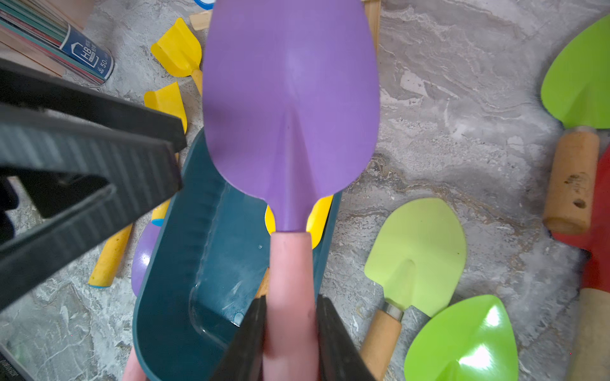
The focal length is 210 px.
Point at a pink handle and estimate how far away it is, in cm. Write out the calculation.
Location: (291, 331)
Opposite edges: (267, 306), (315, 306)
Span in pixels = 315 - 267 = 48 px
Physical span ≈ 1.8 cm
Depth = focal length × physical span / span in pixels = 210 × 1.8 / 48 = 7.9 cm
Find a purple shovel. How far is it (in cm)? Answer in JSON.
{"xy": [291, 98], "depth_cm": 8.7}
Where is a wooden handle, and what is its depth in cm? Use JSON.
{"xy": [376, 351], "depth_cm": 17.8}
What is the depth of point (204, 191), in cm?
25.2
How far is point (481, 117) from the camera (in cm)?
21.3
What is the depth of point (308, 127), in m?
0.09
